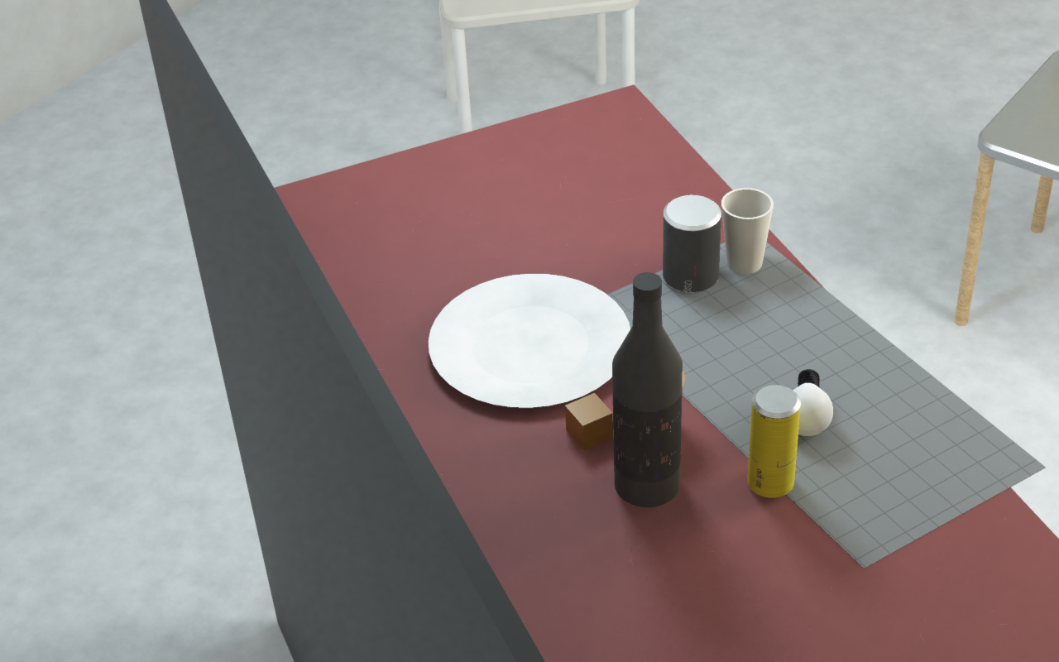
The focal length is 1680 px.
Input: Looking at this photo, what's the depth of the bulb at (812, 405)?
a: 4.08 metres b: 1.95 metres c: 5.91 metres d: 2.82 metres
Output: b
Input: Give the depth of point (491, 315) relative to the camera.
a: 4.38 metres b: 17.73 metres c: 8.81 metres d: 2.17 metres
Output: d
Input: Which lies at the greater depth: the plate at (528, 340) or the can at (773, 441)?
a: the plate b: the can
Output: a
